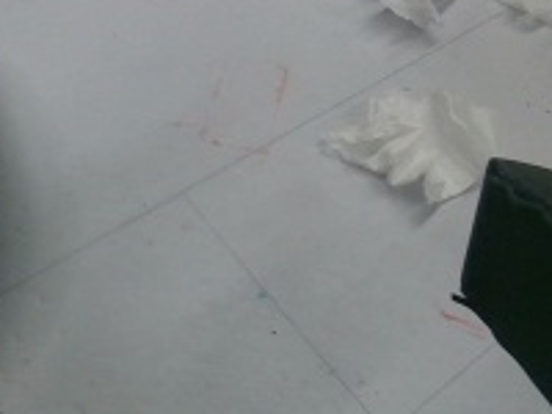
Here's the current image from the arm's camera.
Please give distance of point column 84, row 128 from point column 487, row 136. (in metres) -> 0.134 m
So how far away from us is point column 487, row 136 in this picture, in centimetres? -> 21.1 cm
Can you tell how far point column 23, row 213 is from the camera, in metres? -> 0.174 m
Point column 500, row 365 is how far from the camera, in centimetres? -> 17.2 cm
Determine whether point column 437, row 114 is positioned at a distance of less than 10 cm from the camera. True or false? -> False
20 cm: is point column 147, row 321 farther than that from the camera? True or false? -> False
